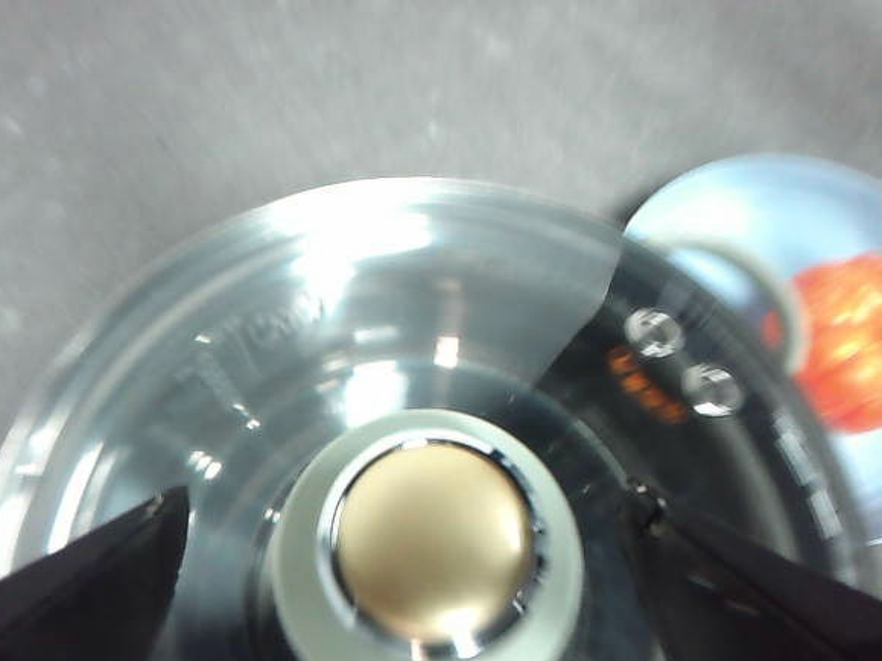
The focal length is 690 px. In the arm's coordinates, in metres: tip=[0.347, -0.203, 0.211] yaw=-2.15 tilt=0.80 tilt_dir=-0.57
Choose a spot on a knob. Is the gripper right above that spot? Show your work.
Knob: at (434, 549)
Going straight down, the gripper lands at: (406, 507)
Offset right in the picture ≈ 0.005 m
Offset up in the picture ≈ -0.008 m
Picture right, in the arm's axes = (cos(yaw), sin(yaw)) = (cos(-2.15), sin(-2.15)) = (-0.547, -0.837)
Picture up, in the arm's axes = (-sin(yaw), cos(yaw)) = (0.837, -0.547)
Move = offset right * picture right + offset up * picture up = 0.005 * (-0.547, -0.837) + (-0.008) * (0.837, -0.547) = (-0.009, 0.000) m
New position = tip + move = (0.347, -0.203) + (-0.009, 0.000) = (0.338, -0.203) m
Length of the move = sqrt((-0.009)^2 + 0.000^2) = 0.009 m
Lined up (within 0.02 m)? 0.009 < 0.02, so yes
